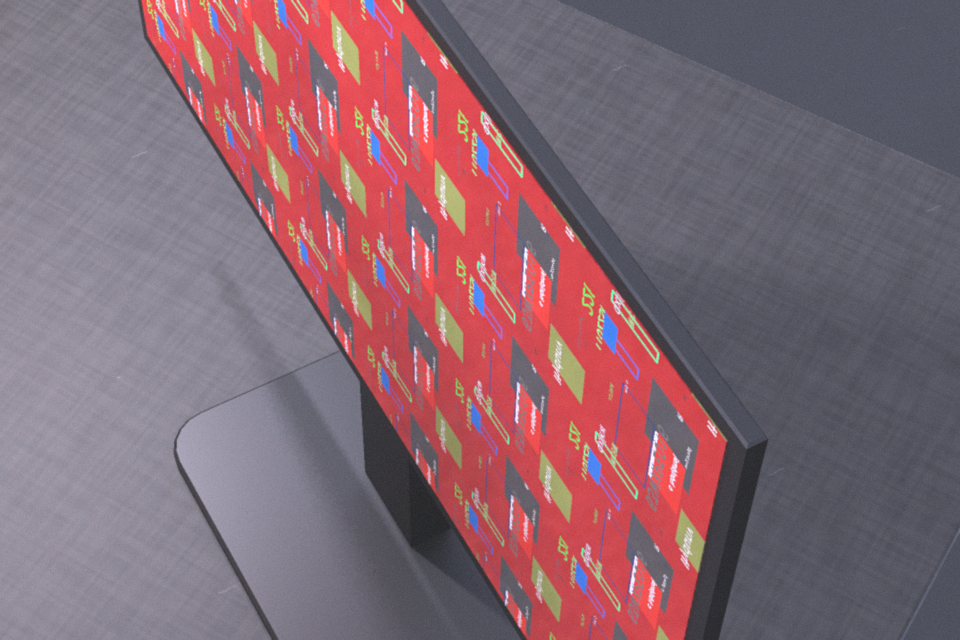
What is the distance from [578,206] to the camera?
67.9 cm

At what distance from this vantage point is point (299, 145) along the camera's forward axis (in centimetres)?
95.9

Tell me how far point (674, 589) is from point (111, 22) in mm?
767

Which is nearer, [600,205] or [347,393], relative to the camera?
[347,393]

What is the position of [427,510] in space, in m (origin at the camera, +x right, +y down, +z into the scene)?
(-0.028, 0.103, 1.112)

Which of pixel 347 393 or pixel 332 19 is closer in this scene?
pixel 332 19

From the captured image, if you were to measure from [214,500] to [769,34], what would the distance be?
133.3cm

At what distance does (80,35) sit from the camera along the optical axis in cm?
136.3

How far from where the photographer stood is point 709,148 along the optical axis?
4.317 feet

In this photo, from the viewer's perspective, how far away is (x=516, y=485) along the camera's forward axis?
2.836ft

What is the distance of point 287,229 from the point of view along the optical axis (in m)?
1.049

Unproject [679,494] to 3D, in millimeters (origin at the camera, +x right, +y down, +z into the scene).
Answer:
(67, 59, 694)

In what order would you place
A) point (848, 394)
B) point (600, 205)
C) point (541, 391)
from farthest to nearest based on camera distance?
point (600, 205), point (848, 394), point (541, 391)

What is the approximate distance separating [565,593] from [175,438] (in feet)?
1.243

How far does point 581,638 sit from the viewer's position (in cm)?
87.0

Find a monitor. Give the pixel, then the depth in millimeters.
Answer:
[447,354], 878 millimeters

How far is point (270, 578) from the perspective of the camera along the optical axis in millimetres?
1123

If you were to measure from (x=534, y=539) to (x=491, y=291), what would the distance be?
136 mm
